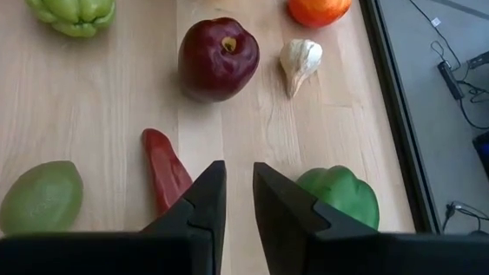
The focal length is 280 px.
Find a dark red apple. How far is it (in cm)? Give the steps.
Position in the image: (219, 48)
Opposite edges: (218, 18), (218, 101)
Size in pixels = 101 - 18 = 83 px
Physical size: about 7.1 cm
Depth = focal length * physical size / size in pixels = 280 * 7.1 / 83 = 24.0 cm
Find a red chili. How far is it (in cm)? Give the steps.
Position in the image: (173, 180)
Opposite edges: (151, 172), (182, 165)
Size in pixels = sqrt((182 - 151)^2 + (172 - 165)^2) = 32 px
Physical size: about 2.7 cm
Depth = focal length * physical size / size in pixels = 280 * 2.7 / 32 = 23.6 cm
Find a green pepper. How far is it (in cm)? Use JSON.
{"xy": [333, 184], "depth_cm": 24.7}
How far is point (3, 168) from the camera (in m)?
0.22
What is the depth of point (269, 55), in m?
0.35
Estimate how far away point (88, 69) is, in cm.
26.4
